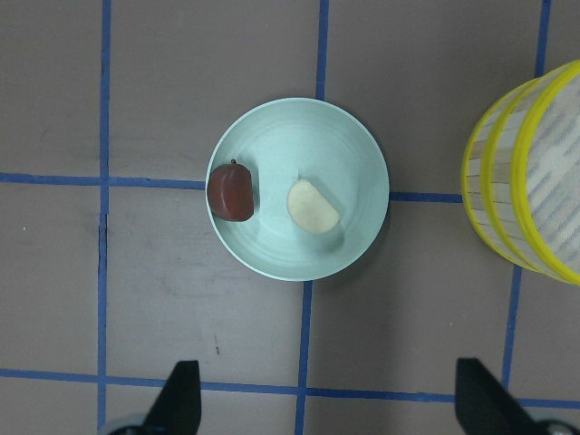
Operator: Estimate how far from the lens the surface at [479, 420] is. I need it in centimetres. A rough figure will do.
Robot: 13 cm
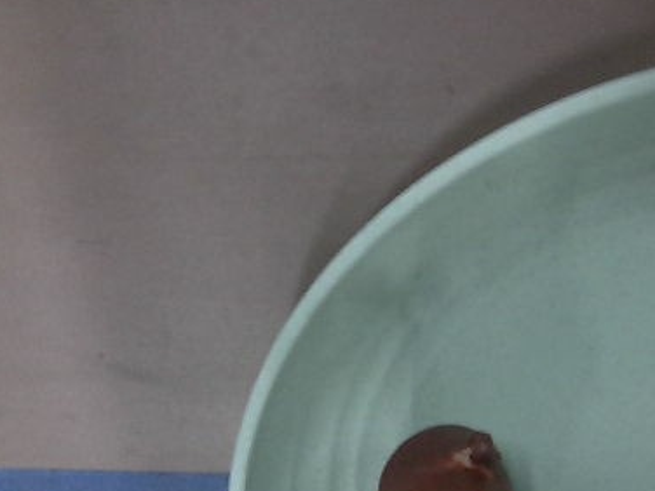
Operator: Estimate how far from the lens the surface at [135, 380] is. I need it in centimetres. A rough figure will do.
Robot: 18 cm
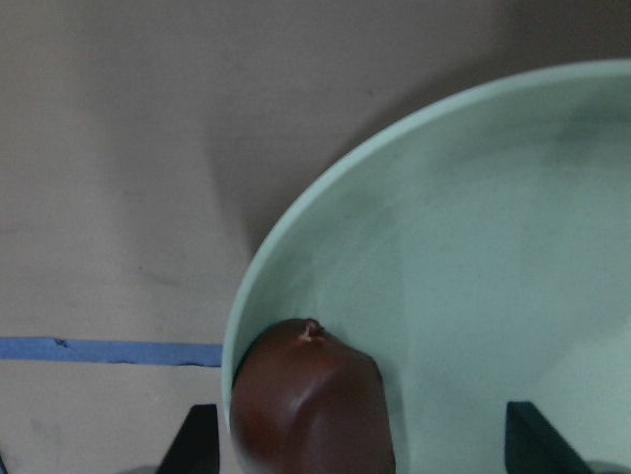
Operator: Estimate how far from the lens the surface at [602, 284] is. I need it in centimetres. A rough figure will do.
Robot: 15 cm
